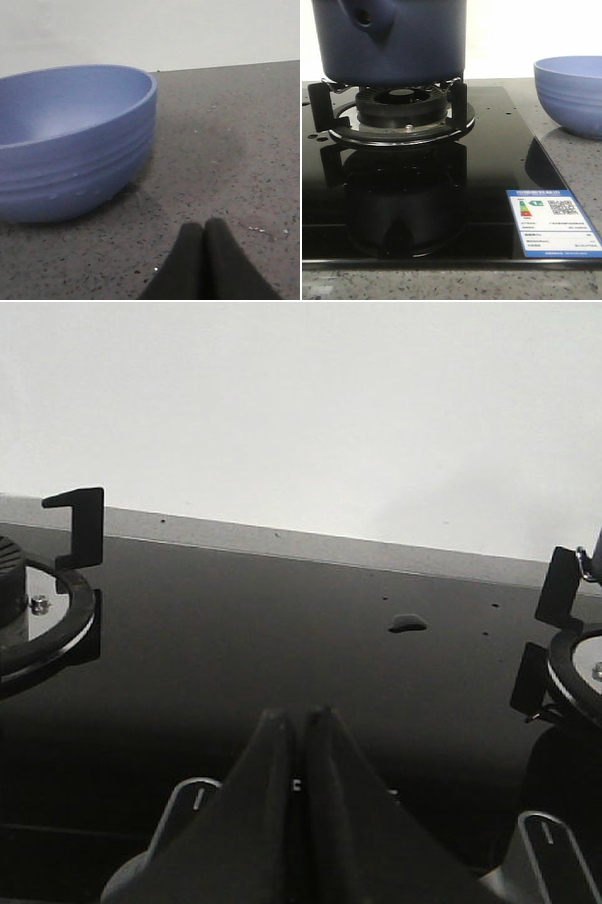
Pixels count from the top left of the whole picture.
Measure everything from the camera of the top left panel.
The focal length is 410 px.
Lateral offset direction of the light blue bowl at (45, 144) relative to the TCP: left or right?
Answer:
Left.
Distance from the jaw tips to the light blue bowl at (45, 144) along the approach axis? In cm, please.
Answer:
8.7 centimeters.
